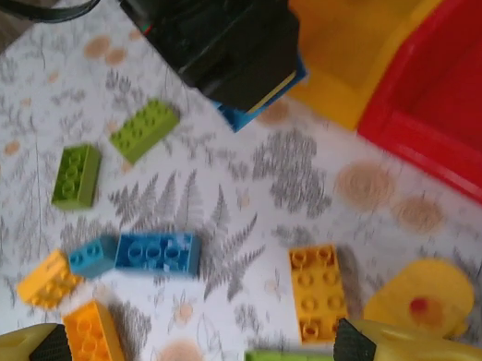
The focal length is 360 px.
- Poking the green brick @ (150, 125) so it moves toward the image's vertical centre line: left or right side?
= left
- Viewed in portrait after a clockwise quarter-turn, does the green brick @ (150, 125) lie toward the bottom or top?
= top
